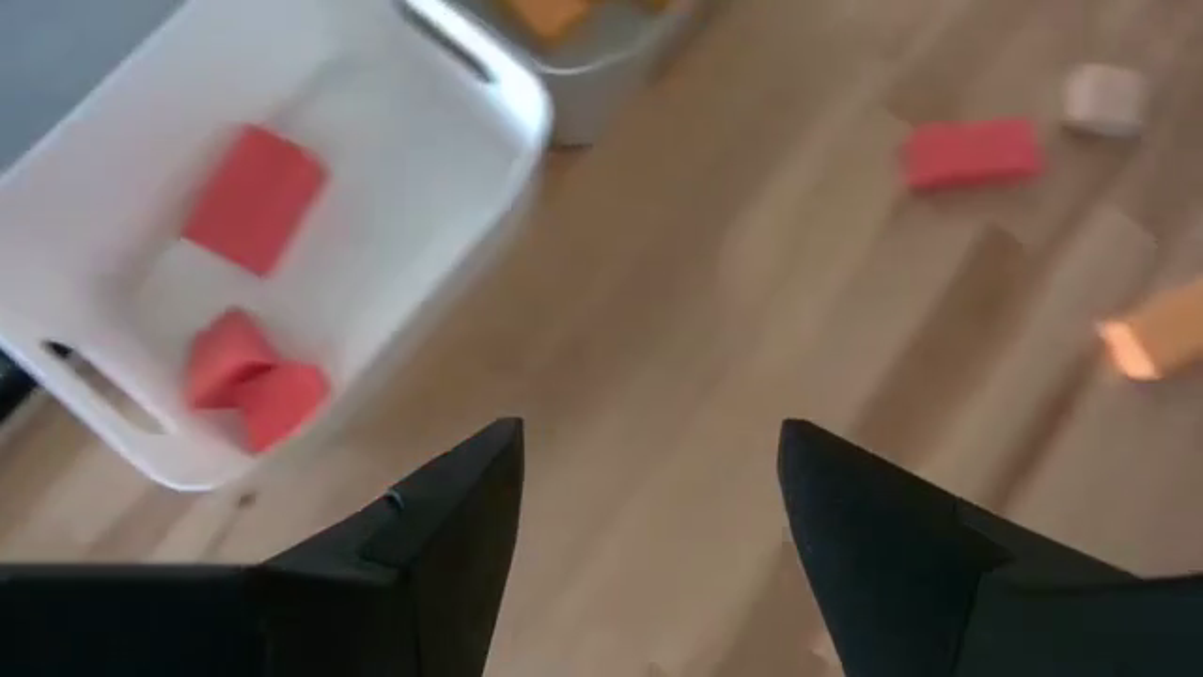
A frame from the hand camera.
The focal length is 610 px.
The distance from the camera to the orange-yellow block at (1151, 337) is 29 cm.
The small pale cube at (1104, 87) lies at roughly 31 cm from the camera.
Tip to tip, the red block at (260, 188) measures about 6 cm.
